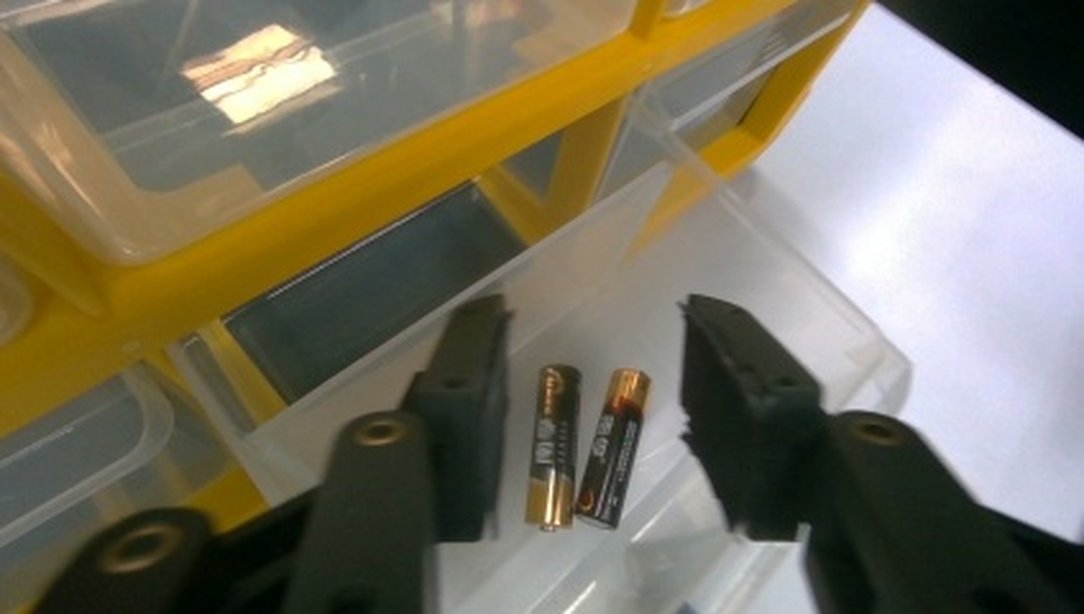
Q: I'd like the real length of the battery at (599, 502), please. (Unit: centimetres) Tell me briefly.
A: Estimated 4.9 centimeters.
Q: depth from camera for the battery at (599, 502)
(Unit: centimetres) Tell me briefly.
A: About 16.3 centimeters from the camera.
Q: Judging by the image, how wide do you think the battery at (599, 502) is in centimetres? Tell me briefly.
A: 1.3 centimeters
